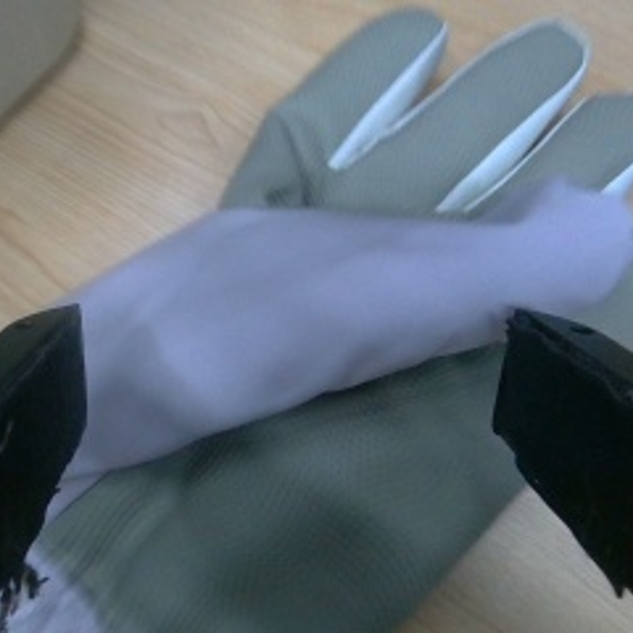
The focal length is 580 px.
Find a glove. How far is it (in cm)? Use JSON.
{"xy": [294, 526], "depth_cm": 12.5}
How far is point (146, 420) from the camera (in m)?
0.10
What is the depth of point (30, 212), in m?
0.17
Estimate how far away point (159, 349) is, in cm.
10.8
